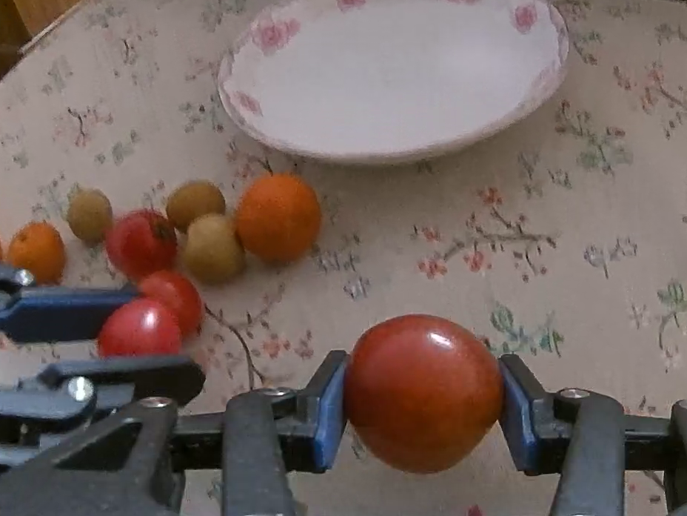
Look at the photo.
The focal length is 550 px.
Does the big tomato measure less than 4.6 cm from side to side? -> Yes
Is the big tomato farther from the camera than the plate, or is it the other way around? -> The plate
